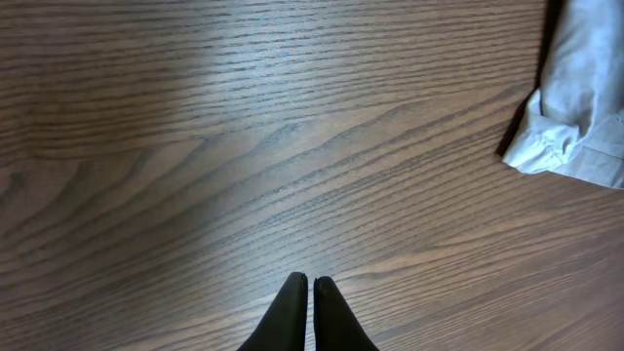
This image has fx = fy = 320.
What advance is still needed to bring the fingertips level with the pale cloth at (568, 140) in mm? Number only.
168
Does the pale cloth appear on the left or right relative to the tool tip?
right
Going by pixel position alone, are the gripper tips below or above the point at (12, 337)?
above
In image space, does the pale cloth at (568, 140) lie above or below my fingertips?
above
